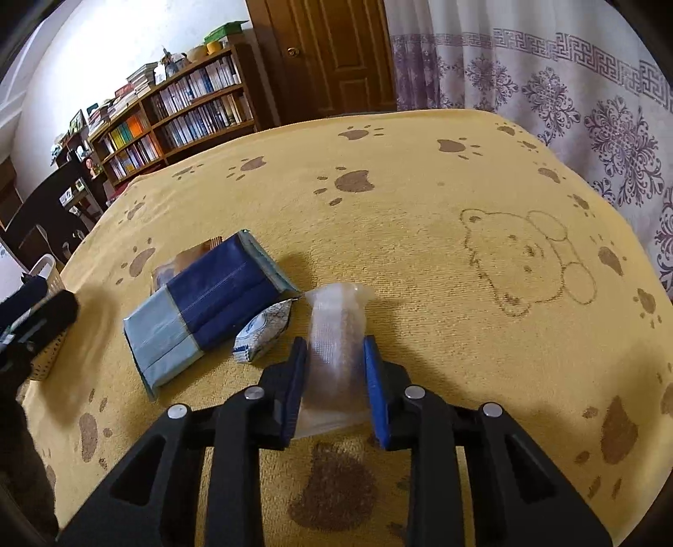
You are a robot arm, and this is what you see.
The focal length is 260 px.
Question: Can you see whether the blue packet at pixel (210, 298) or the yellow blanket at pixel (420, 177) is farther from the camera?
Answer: The yellow blanket.

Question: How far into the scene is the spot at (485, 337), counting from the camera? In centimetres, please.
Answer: 11.8 centimetres.

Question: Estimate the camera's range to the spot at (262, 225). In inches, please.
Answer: 8.6 inches.

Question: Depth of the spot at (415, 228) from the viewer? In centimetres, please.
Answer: 18.0 centimetres.

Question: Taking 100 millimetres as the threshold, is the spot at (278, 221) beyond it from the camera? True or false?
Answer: True.

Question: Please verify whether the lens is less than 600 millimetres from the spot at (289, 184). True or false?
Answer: True.

